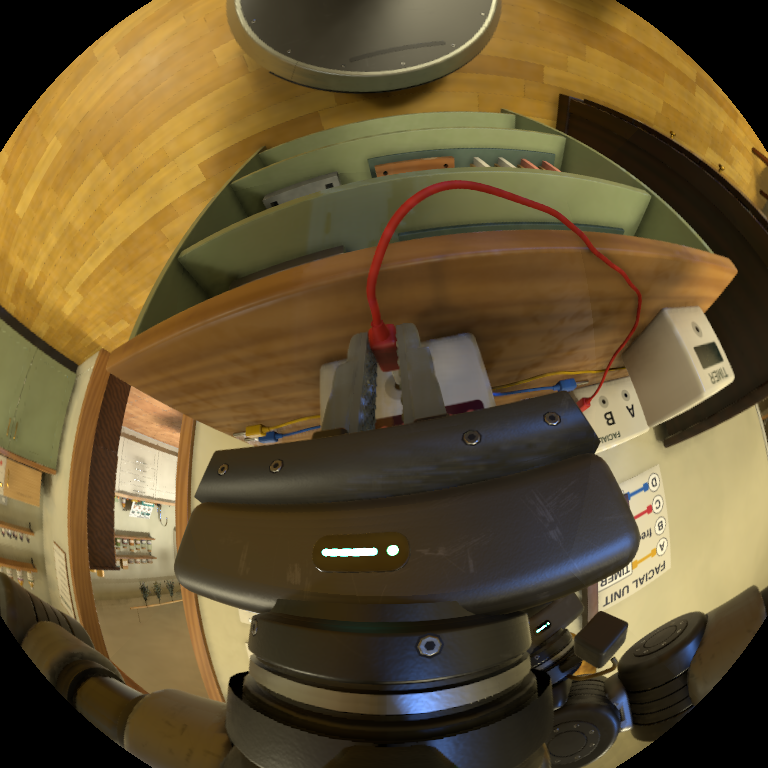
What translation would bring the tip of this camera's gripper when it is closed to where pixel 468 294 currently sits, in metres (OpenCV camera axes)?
(0.054, -0.036, 0.015)

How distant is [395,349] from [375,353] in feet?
0.04

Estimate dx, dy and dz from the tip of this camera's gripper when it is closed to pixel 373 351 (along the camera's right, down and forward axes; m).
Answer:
(-0.007, 0.006, -0.012)

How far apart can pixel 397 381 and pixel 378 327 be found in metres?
0.06

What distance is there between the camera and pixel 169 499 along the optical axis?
109.07 inches

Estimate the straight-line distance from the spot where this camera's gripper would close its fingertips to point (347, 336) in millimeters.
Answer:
53

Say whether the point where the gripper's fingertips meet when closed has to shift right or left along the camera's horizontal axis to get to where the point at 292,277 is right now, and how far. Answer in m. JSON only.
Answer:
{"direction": "left", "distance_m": 0.058}

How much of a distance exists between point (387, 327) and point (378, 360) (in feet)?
0.06

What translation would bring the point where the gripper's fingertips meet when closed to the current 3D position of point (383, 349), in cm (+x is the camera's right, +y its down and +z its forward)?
(-0.2, 0.5, -1.4)

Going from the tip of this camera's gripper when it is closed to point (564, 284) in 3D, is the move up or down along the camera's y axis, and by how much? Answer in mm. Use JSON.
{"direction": "up", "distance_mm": 50}

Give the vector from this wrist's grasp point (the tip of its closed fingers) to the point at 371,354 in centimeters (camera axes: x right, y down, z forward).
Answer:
(-0.8, 0.8, -1.2)

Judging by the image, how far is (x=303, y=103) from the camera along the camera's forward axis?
16.85 inches

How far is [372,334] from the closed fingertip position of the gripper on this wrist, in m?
0.01

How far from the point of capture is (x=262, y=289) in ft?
0.50

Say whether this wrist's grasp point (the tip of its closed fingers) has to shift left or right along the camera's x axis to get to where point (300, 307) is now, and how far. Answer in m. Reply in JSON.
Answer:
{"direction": "left", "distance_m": 0.054}

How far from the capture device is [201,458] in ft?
2.10

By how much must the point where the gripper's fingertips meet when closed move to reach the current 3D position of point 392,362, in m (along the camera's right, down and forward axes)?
(0.003, 0.011, -0.001)

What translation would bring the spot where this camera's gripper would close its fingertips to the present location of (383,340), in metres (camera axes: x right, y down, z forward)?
(-0.001, 0.001, -0.015)

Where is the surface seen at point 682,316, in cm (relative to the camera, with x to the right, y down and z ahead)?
(34.1, -7.7, 16.4)

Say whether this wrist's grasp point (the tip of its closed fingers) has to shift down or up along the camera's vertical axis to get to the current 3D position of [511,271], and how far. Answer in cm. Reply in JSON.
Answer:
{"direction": "up", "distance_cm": 4.8}
